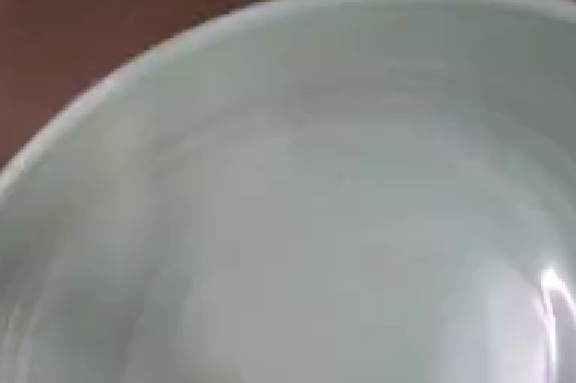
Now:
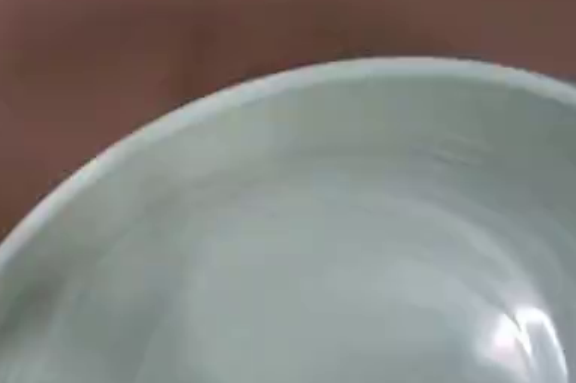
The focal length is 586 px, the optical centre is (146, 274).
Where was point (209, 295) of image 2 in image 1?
[467, 217]
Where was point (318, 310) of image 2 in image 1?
[575, 234]
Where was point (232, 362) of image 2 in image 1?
[481, 288]
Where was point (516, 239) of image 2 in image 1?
out of view
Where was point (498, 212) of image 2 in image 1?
out of view
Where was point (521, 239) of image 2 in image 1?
out of view
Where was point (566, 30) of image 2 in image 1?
out of view
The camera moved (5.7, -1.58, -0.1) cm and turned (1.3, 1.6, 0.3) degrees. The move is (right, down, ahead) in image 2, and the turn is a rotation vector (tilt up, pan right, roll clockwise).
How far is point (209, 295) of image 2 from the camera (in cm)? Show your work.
Same point in image 1: (467, 217)
Lens distortion: small
Corrected for the turn = (467, 217) rotated by (-1.3, -1.6, -0.3) degrees = (445, 230)
Disparity in x = 445 - 209 = 236 px
Pixels from centre = 445 - 146 = 299 px
Depth = (focal length * move right - pixels from centre * move ahead) / disparity = (586 * 5.7 - 299 * (-0.1)) / 236 = (3340.2 - (-29.9)) / 236 = 3370.1 / 236 = 14.3 cm
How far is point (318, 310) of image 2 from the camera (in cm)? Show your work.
Same point in image 1: (575, 234)
Lens distortion: small
Corrected for the turn = (575, 234) rotated by (-1.3, -1.6, -0.3) degrees = (550, 246)
Disparity in x = 550 - 318 = 232 px
Pixels from centre = 550 - 146 = 404 px
Depth = (focal length * move right - pixels from centre * move ahead) / disparity = (586 * 5.7 - 404 * (-0.1)) / 232 = (3340.2 - (-40.4)) / 232 = 3380.6 / 232 = 14.6 cm
